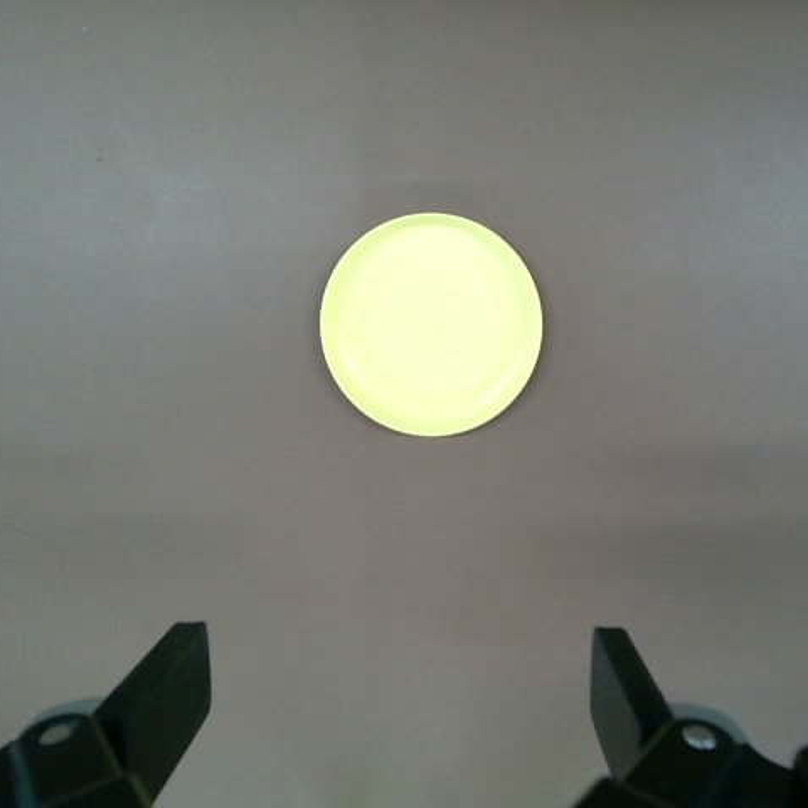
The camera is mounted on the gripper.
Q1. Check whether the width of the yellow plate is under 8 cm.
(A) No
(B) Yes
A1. (A) No

